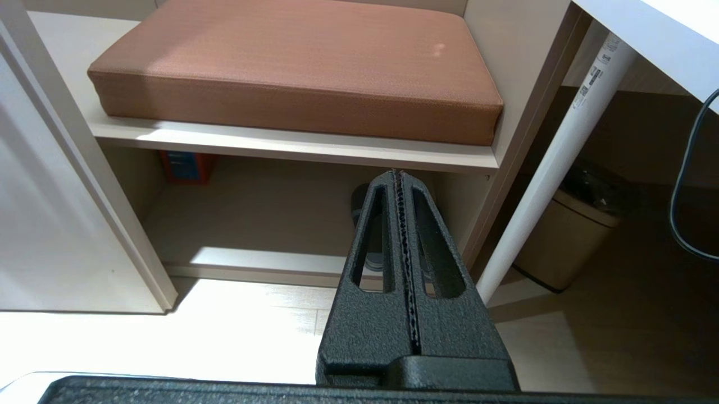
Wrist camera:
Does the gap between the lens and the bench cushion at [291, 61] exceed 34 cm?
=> Yes
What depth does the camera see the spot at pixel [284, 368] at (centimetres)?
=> 77.7 cm
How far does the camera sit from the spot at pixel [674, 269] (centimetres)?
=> 103.2 cm
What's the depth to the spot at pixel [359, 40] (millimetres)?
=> 714 mm
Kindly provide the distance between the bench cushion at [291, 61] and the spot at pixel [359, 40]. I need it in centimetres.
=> 16.2 cm
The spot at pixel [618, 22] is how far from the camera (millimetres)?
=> 340 mm
